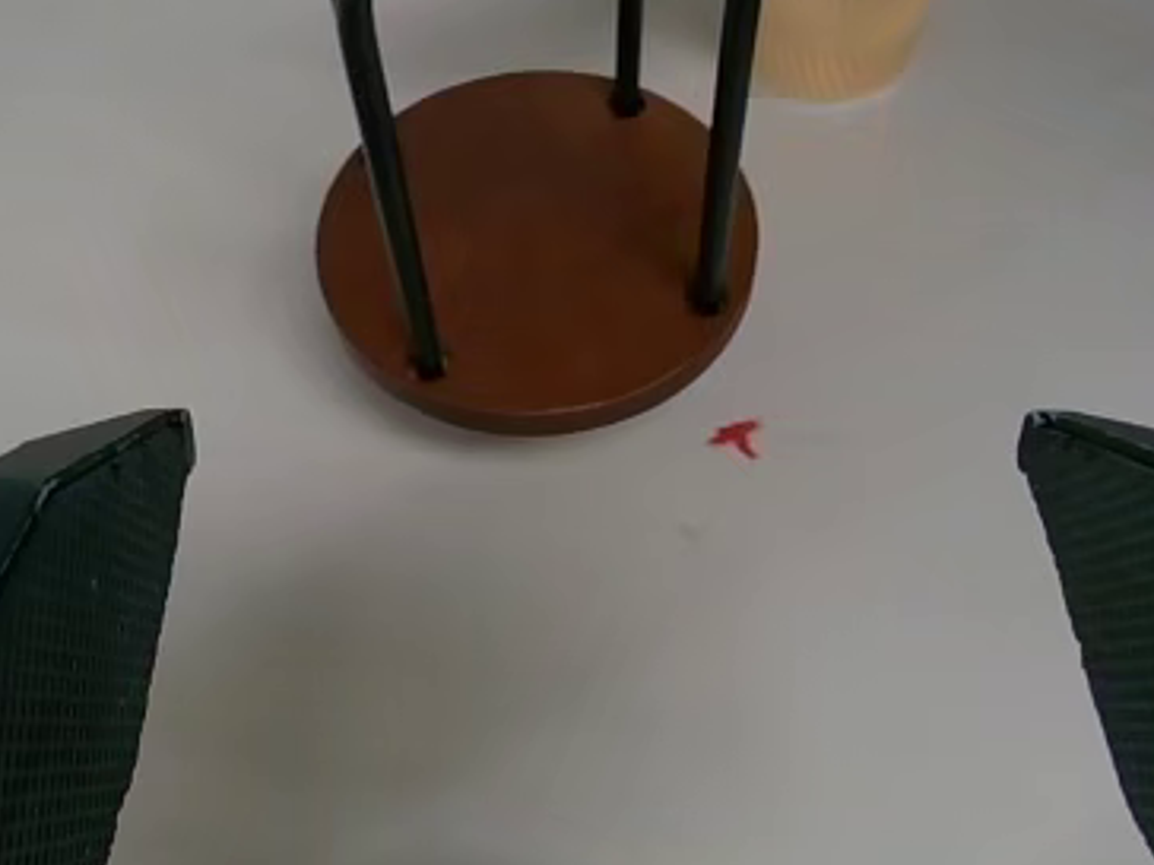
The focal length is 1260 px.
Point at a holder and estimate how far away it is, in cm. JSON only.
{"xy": [616, 321], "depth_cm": 28.4}
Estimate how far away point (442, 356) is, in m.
0.280
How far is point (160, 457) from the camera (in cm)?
9.4
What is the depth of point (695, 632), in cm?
28.2
